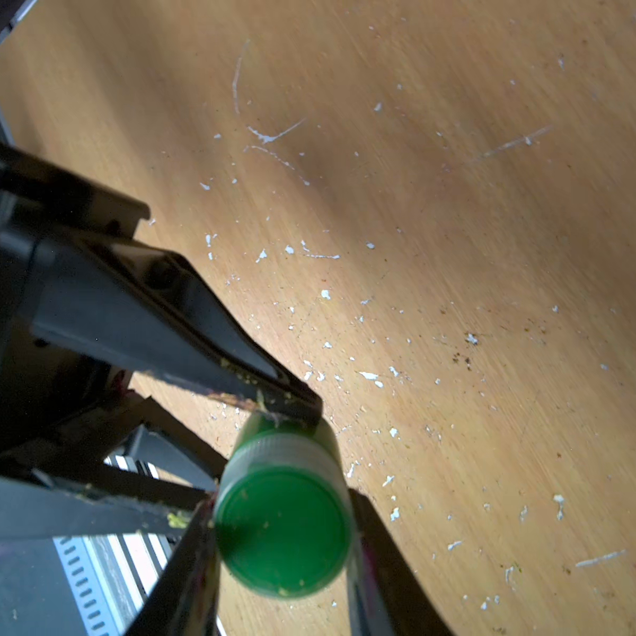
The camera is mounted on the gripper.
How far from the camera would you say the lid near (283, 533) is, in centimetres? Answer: Looks like 7.8 centimetres.
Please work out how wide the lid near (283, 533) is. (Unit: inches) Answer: Something like 1.1 inches.
